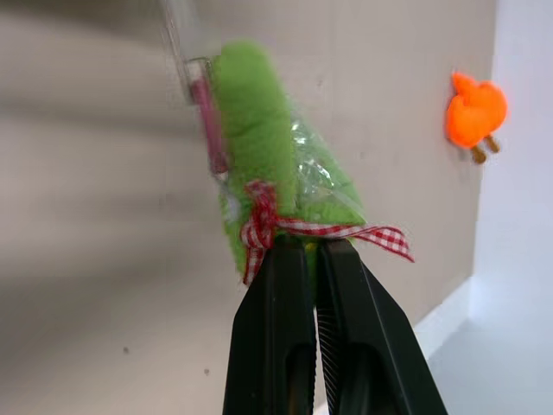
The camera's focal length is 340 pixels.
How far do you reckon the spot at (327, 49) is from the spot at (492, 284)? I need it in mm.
557mm.

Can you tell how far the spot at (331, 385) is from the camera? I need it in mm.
70mm.

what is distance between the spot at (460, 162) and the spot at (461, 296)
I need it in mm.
256mm.

